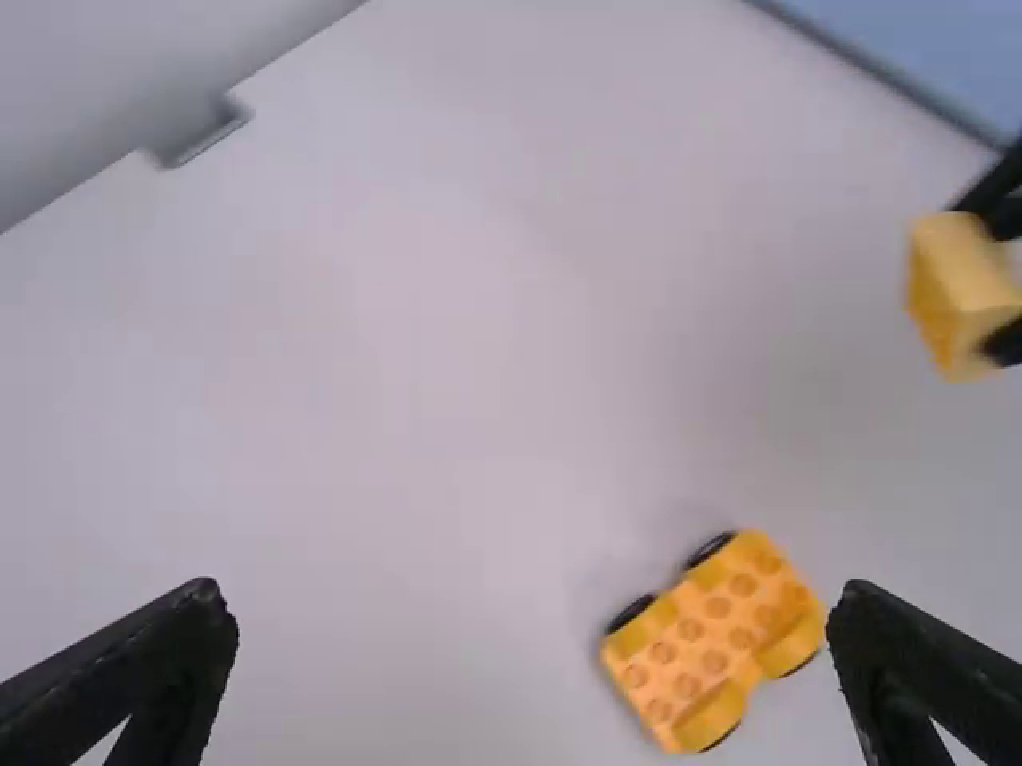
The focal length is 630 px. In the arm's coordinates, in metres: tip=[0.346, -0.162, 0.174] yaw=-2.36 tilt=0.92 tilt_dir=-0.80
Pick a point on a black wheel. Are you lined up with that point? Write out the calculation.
Black wheel: pixel (641, 605)
Going straight down, the gripper lands at: (520, 672)
Gap right in the picture ≈ 0.054 m
Gap up in the picture ≈ 0.026 m
Picture right, in the arm's axes = (cos(yaw), sin(yaw)) = (cos(-2.36), sin(-2.36)) = (-0.710, -0.704)
Picture up, in the arm's axes = (-sin(yaw), cos(yaw)) = (0.704, -0.710)
Move = gap right × picture right + gap up × picture up = 0.054 × (-0.710, -0.704) + 0.026 × (0.704, -0.710) = (-0.020, -0.056) m
New position = tip + move = (0.346, -0.162) + (-0.020, -0.056) = (0.326, -0.218) m
Length of the move = √((-0.020)² + (-0.056)²) = 0.059 m
Lined up (within 0.02 m)? 0.059 ≥ 0.02, so no
